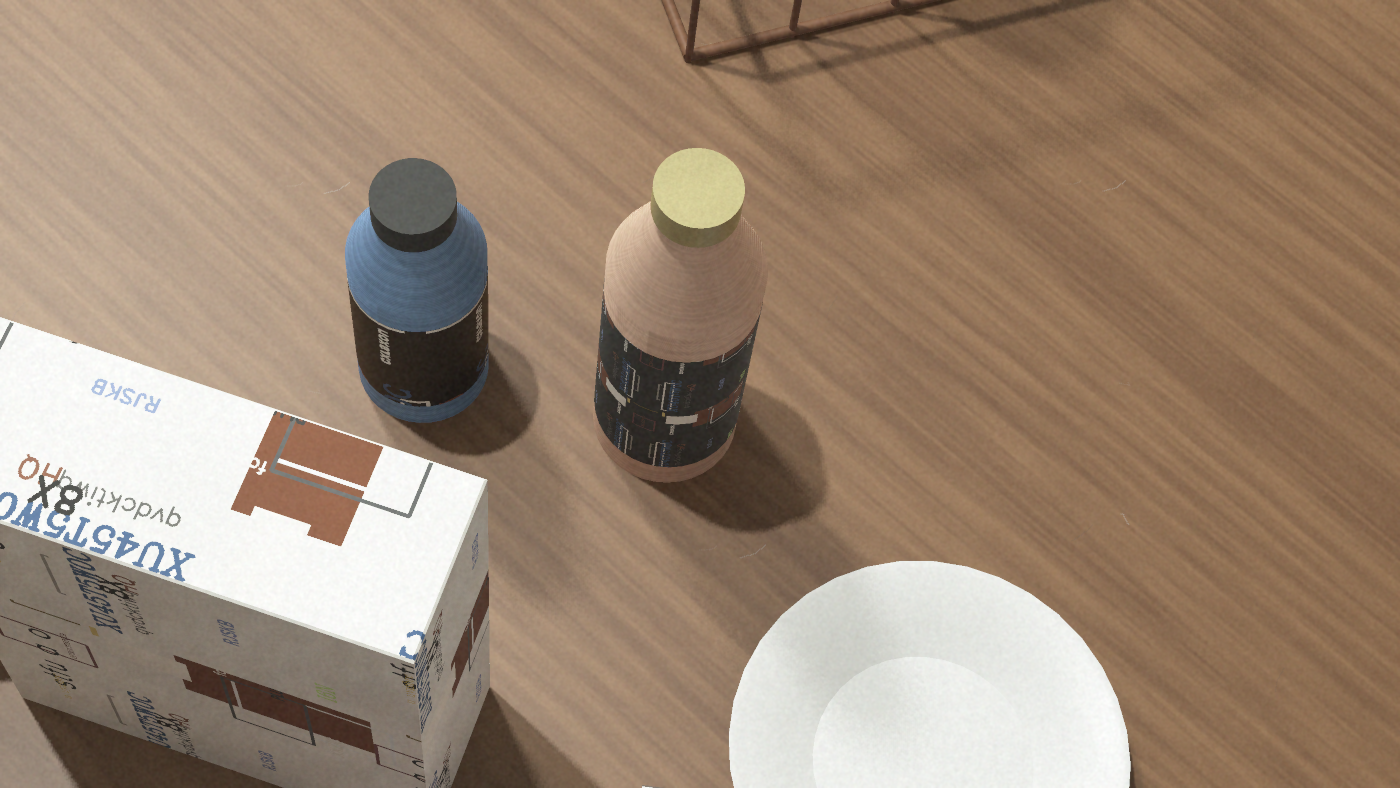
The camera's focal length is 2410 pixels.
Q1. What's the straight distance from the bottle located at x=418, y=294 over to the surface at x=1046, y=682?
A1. roughly 273 mm

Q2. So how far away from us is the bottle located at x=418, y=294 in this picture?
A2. roughly 842 mm

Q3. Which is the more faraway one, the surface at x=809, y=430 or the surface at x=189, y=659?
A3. the surface at x=809, y=430

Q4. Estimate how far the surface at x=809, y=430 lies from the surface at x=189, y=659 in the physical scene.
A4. roughly 284 mm

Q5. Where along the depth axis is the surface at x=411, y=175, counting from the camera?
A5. roughly 826 mm

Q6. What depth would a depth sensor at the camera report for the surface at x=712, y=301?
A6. roughly 807 mm

